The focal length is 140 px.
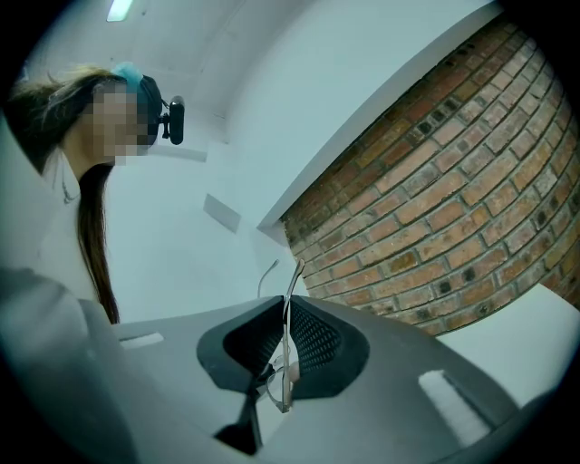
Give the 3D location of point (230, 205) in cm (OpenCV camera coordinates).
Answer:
(-31.5, -13.1, 68.2)

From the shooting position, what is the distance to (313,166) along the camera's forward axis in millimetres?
444

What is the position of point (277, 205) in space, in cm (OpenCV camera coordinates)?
(-5.4, -10.6, 57.3)

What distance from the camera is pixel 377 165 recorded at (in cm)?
39.3

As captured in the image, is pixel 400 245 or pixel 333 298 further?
pixel 333 298

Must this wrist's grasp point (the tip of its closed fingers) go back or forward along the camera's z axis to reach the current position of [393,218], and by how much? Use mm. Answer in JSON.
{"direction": "forward", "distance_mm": 256}

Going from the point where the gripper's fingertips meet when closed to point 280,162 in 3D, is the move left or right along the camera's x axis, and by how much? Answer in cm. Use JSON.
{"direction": "left", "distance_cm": 3.3}

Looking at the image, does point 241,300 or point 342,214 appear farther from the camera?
point 241,300

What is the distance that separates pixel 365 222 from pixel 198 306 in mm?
728

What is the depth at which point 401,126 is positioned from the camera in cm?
31.3

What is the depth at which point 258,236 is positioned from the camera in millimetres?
678

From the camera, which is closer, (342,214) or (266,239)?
(342,214)

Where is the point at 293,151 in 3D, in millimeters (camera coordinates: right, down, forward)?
(9, -283, 455)

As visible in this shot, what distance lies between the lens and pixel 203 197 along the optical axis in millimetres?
726

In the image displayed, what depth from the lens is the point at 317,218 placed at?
587mm

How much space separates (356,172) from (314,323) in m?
0.513

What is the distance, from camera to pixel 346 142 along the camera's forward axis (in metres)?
0.398

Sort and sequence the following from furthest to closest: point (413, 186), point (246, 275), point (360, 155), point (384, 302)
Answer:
point (246, 275) → point (360, 155) → point (384, 302) → point (413, 186)

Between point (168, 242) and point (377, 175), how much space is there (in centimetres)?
91.7

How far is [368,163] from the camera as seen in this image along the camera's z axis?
41.6cm

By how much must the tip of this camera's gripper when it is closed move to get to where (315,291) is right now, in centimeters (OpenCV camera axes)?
(12.2, 22.7, 48.3)

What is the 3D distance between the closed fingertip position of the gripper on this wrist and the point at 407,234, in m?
0.418

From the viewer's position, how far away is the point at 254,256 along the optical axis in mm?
620

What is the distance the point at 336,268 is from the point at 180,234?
0.740 metres

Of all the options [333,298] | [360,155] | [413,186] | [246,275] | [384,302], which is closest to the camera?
[413,186]

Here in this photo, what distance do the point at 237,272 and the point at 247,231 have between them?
206 mm

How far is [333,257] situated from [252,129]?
0.832 m
